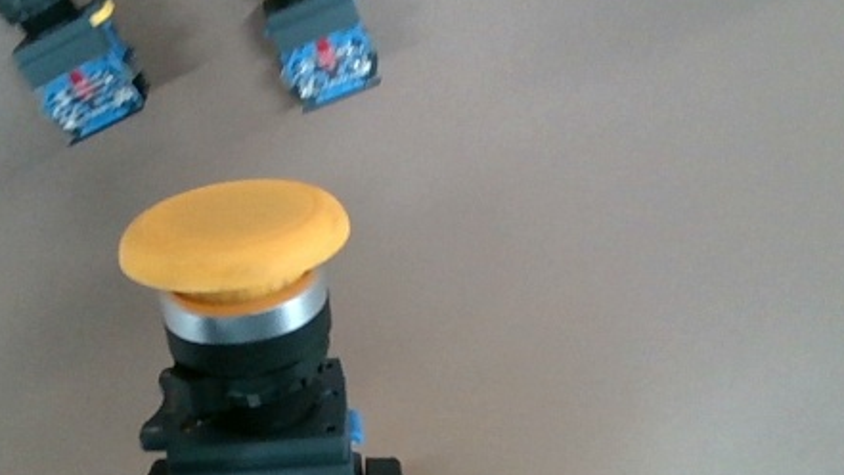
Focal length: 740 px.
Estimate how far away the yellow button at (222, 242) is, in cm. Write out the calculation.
True size ~ 4.0 cm
Opposite edges: (119, 260), (349, 222)
Size in pixels = sqrt((349 - 119)**2 + (260 - 222)**2) = 233 px
Depth = focal length * true size / size in pixels = 740 * 4.0 / 233 = 12.7 cm
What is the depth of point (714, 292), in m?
0.375
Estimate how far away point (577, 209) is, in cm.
34.5
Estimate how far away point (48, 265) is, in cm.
33.2
